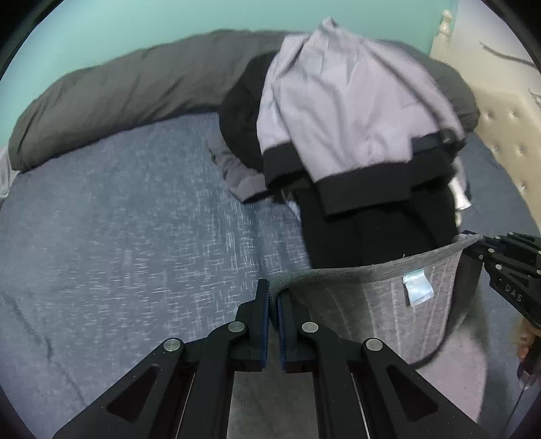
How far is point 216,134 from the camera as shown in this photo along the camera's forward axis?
0.349m

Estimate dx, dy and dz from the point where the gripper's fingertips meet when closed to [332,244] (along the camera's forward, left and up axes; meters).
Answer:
(0.065, -0.060, 0.021)

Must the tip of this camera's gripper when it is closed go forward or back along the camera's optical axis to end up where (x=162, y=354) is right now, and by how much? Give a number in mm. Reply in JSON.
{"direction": "back", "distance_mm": 75}

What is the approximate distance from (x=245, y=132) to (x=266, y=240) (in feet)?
0.475

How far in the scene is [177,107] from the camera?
0.343 m

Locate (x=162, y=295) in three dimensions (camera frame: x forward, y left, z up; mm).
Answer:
(213, 128, -77)

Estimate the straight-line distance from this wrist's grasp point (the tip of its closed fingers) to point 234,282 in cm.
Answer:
11.0

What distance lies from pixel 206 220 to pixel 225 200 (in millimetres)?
39

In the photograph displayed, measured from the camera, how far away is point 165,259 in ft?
0.771

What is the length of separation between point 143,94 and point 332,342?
49.4 cm

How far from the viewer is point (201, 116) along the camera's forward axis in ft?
1.266

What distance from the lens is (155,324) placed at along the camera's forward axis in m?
0.194

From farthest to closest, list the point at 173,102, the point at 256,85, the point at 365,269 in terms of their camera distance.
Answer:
the point at 173,102 → the point at 256,85 → the point at 365,269

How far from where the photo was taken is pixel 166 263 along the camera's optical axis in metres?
0.233

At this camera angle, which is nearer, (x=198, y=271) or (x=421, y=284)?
(x=421, y=284)

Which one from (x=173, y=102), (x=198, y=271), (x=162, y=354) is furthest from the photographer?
(x=173, y=102)

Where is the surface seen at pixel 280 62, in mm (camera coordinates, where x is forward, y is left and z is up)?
(237, -13, 252)

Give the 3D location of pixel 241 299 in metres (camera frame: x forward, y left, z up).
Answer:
(0.220, 0.033, -0.077)

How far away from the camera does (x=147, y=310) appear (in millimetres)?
200

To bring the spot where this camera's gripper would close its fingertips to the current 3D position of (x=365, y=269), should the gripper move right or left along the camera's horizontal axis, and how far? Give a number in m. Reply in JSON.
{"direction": "right", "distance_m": 0.067}

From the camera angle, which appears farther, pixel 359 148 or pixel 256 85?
pixel 256 85

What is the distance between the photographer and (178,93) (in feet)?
1.073

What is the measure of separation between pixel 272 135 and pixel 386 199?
0.452ft

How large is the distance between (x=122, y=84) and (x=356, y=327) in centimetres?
57.2

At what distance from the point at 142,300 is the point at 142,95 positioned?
1.301 feet

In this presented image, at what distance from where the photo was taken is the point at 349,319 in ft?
0.442

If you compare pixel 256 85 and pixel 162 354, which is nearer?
pixel 162 354
